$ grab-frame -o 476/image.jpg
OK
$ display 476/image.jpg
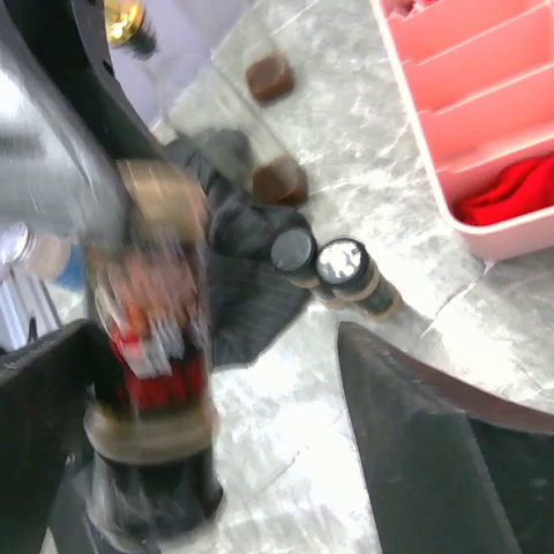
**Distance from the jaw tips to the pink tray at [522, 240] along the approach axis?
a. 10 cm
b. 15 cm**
b

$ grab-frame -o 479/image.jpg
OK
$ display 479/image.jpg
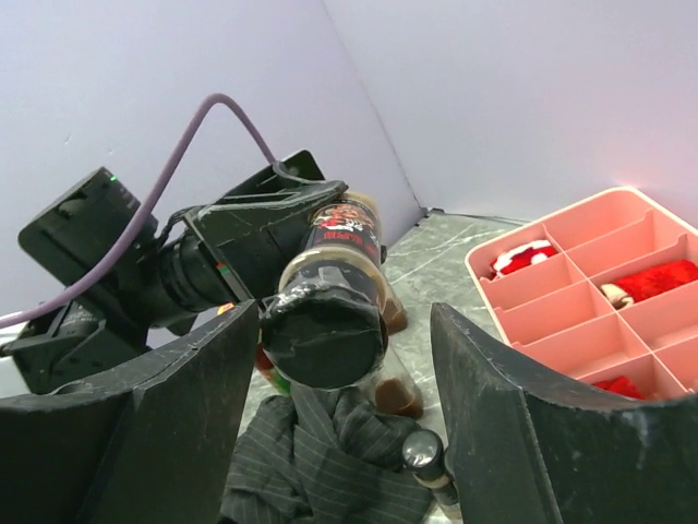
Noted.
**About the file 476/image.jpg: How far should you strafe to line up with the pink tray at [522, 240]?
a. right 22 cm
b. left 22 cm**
a

